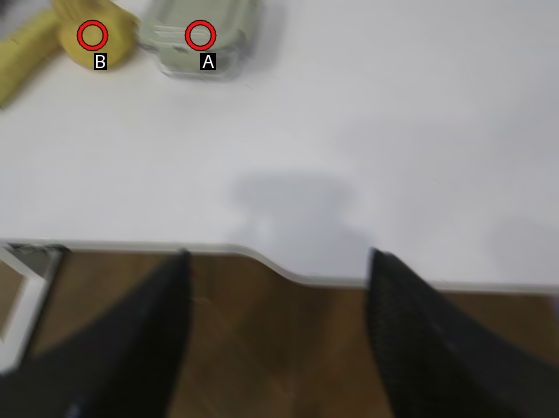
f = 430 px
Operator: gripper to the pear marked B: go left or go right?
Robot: left
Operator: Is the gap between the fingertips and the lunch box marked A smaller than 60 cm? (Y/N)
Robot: Y
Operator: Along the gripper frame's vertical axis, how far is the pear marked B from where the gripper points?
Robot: up 4.0 cm
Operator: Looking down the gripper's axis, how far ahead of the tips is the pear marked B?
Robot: 35.2 cm
